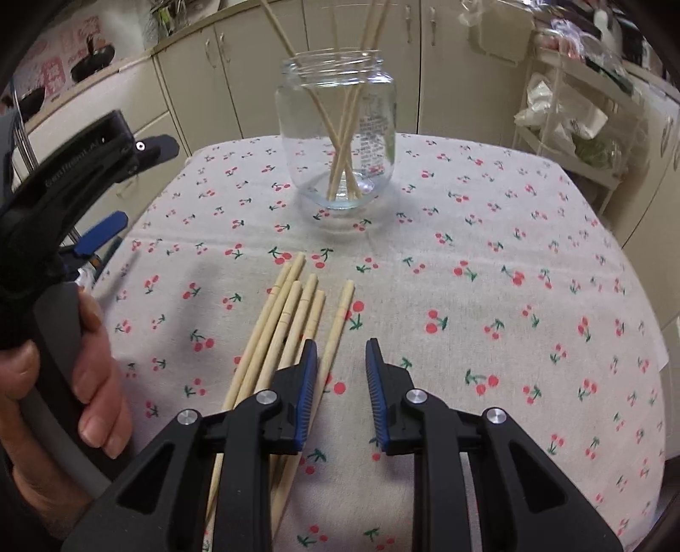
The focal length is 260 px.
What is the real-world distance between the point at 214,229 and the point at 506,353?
0.742ft

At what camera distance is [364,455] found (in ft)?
0.323

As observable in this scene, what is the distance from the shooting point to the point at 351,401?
0.115 metres

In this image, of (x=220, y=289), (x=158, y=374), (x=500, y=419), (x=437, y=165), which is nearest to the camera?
(x=500, y=419)

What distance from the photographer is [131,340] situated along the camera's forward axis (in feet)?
0.451

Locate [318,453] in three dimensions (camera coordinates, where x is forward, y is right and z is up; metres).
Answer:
(0.101, -0.010, -0.077)

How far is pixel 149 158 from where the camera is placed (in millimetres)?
101

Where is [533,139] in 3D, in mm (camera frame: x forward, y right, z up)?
(505, 544, 411)

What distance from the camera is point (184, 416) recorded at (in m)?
0.063

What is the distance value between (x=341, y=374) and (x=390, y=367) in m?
0.034

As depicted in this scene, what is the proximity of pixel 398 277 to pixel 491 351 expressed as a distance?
0.070 metres

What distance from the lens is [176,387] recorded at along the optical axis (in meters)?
0.120

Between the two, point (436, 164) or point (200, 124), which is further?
point (200, 124)

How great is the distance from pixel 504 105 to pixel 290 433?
981 mm

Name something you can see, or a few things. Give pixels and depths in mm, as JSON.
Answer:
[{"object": "jar", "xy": [338, 126], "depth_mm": 139}, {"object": "loose chopsticks", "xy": [293, 322], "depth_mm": 141}]

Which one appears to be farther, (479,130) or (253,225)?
(479,130)

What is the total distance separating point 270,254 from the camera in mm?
175

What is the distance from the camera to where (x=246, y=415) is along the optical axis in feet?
0.224
